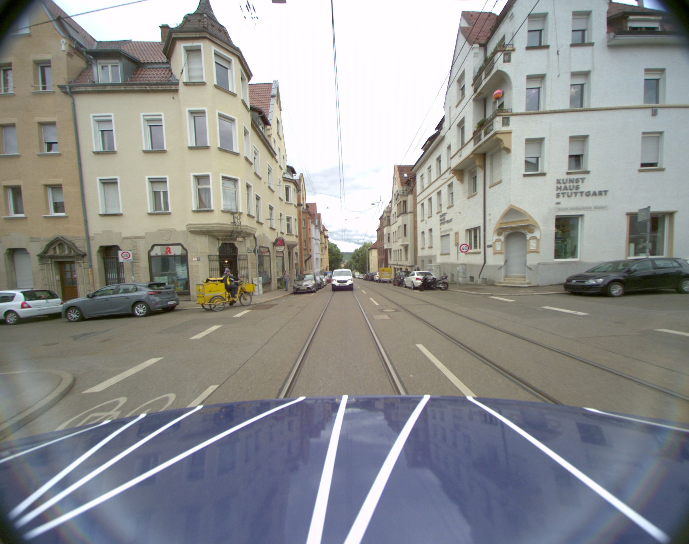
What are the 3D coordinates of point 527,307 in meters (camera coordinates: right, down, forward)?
(6.96, 1.26, 9.28)

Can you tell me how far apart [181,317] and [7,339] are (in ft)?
15.2

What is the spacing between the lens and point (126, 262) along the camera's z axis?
12.7 meters

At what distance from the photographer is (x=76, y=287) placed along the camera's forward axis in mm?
13506

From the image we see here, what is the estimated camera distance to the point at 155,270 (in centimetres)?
1377

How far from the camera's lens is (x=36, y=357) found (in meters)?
5.78

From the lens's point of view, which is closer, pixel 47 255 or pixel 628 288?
pixel 628 288

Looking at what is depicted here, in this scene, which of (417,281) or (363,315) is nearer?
(363,315)

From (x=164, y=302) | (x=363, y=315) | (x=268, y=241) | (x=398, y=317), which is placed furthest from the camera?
(x=268, y=241)

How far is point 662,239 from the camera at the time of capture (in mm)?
13133

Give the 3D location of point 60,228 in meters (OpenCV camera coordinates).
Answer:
(-15.36, -2.47, 13.01)

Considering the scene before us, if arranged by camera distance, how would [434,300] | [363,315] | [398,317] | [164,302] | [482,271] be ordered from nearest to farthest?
[398,317]
[363,315]
[164,302]
[434,300]
[482,271]

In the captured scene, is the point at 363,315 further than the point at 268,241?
No

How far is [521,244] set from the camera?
1403 cm

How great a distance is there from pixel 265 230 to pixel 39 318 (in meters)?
11.7

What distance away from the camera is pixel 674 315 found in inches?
272

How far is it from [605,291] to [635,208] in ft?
24.0

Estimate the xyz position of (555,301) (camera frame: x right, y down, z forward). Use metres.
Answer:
(8.56, 1.11, 9.90)

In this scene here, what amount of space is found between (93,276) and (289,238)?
1490 centimetres

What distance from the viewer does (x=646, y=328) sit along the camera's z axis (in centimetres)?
597

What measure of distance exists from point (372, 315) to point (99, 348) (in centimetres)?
776

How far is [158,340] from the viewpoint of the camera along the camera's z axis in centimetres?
667

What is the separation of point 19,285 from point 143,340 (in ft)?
47.5
